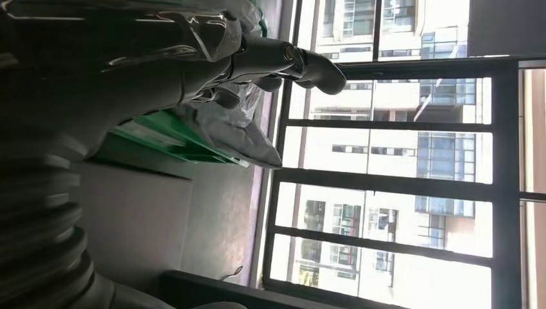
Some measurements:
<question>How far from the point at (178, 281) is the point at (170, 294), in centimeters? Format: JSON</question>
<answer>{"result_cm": 1.9}</answer>
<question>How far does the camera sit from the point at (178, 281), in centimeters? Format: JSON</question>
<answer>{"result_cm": 35.6}</answer>
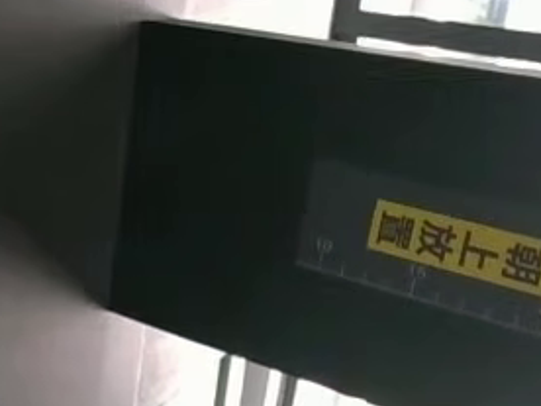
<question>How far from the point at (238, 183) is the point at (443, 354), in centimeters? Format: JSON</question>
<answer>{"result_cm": 10.0}</answer>
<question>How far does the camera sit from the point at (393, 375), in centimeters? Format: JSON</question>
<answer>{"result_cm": 34.2}</answer>
